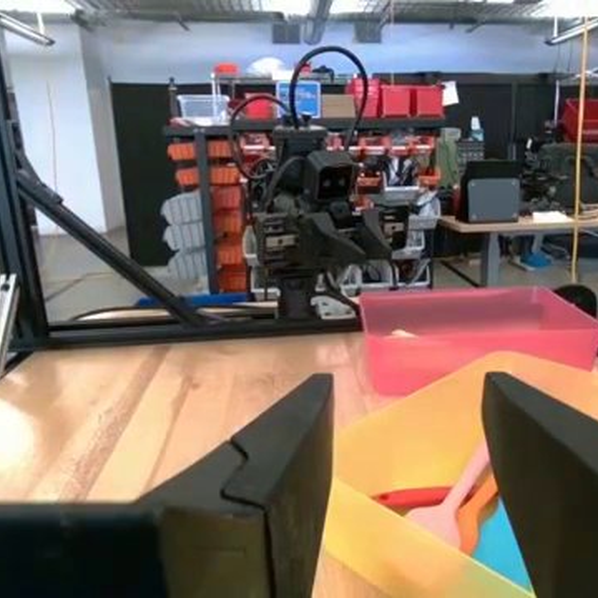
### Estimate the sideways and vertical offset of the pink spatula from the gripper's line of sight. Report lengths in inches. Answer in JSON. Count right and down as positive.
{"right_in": 1.7, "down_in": 8.1}

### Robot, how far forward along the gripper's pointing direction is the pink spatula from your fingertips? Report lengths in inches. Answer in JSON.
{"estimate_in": 7.5}

